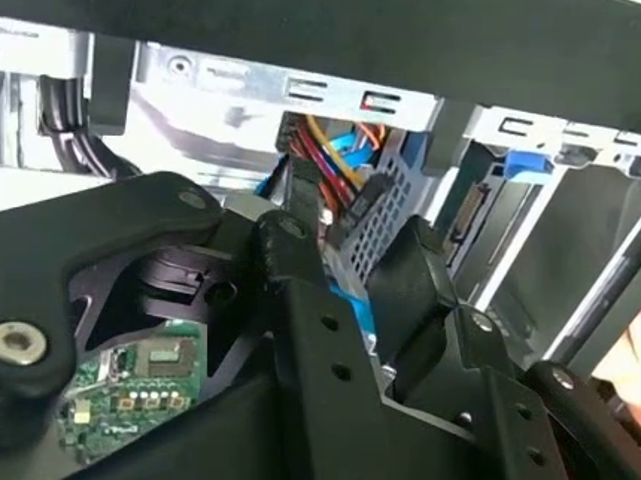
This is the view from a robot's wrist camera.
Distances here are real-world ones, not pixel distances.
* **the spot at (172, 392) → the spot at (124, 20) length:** 0.356 metres
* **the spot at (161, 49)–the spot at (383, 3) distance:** 0.055 metres
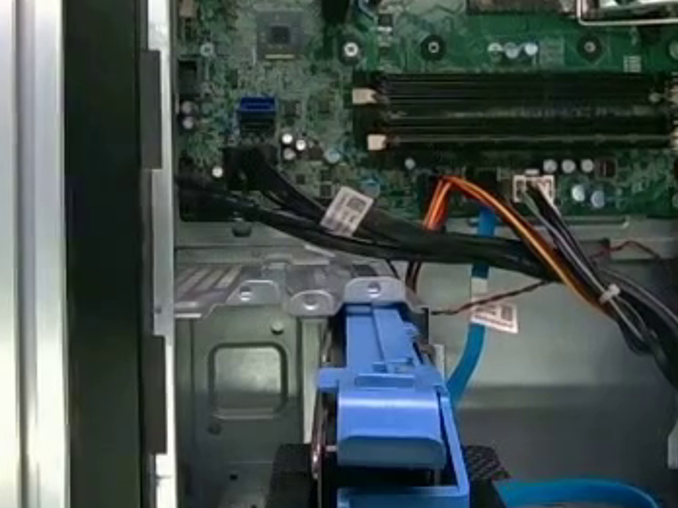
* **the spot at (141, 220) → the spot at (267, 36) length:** 0.177 metres
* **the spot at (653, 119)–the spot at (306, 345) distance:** 0.196 metres
